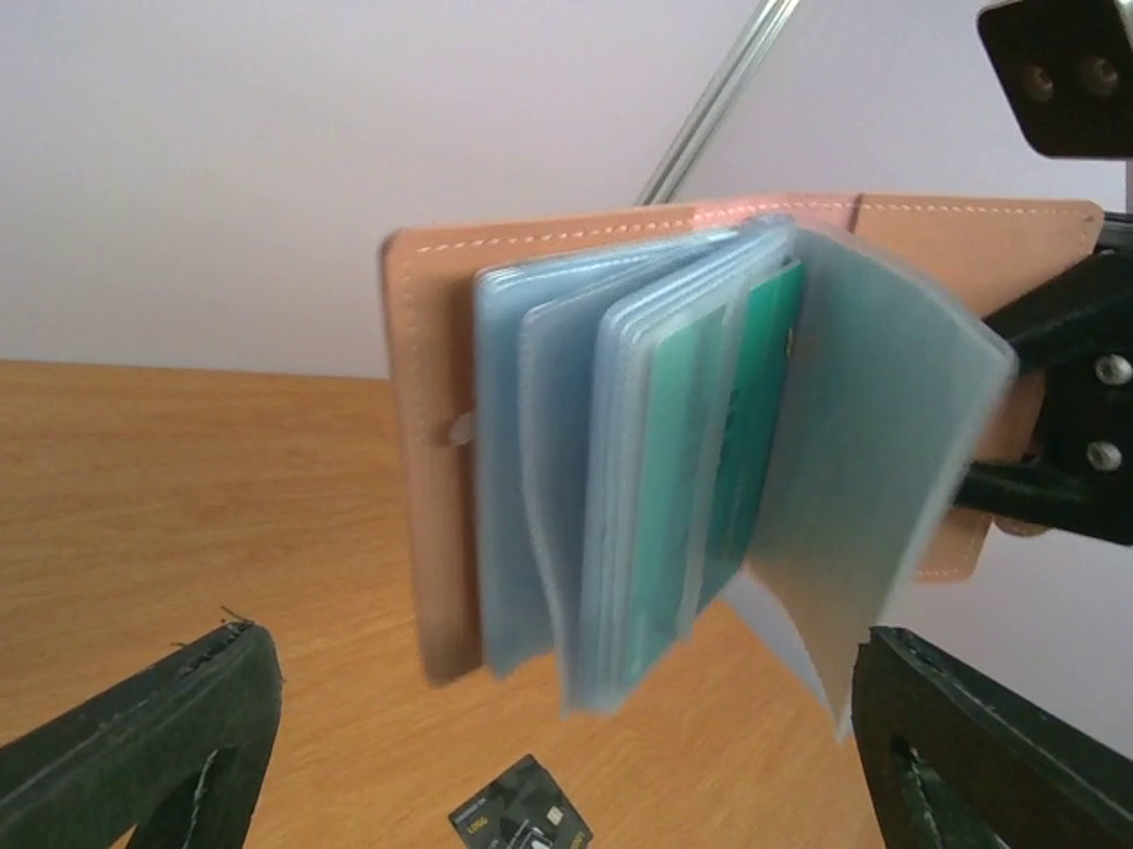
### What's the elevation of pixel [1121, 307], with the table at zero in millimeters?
Approximately 396mm.

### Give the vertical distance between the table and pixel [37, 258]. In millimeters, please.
Approximately 86mm.

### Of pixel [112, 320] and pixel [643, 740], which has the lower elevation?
Pixel [643, 740].

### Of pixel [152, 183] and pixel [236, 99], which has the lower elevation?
Pixel [152, 183].

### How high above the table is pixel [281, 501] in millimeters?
Approximately 0mm.

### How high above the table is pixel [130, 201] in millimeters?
Approximately 145mm.

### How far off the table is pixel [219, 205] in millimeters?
Approximately 157mm.

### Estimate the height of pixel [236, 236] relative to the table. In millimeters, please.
Approximately 134mm.

